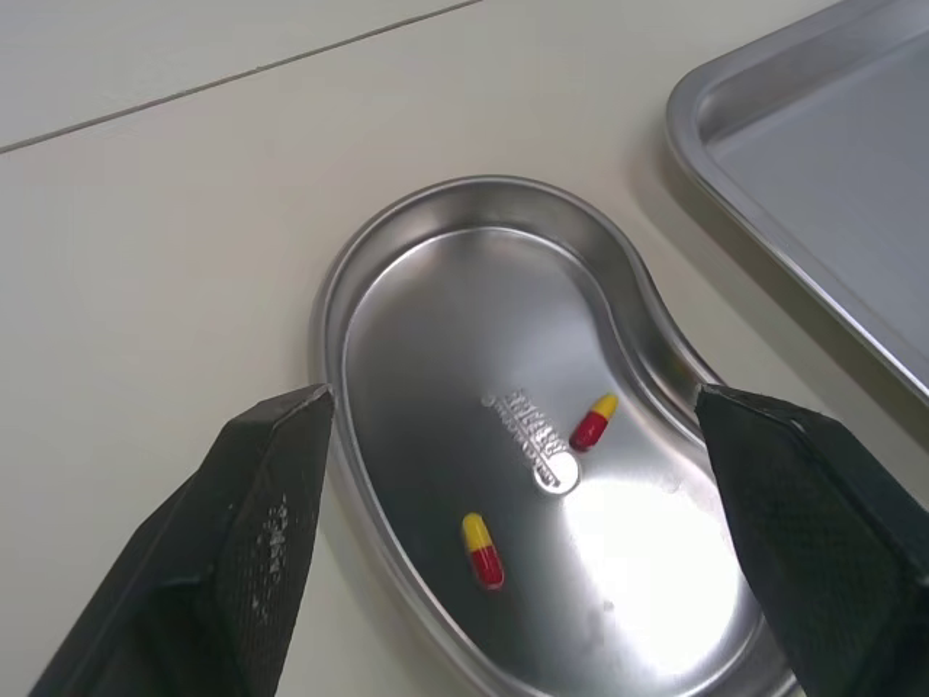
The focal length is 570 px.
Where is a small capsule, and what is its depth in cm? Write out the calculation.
Location: (485, 559)
Endpoints: (469, 513), (495, 589)
Apparent size = √((495 − 469)² + (589 − 513)²) = 80 px
Actual size ≈ 2.2 cm
Depth = focal length × actual size / apparent size = 570 × 2.2 / 80 = 15.7 cm
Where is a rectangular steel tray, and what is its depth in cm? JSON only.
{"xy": [801, 127], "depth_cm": 26.1}
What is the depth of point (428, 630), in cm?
14.5
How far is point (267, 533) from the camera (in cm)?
6.8
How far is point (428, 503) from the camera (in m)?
0.173
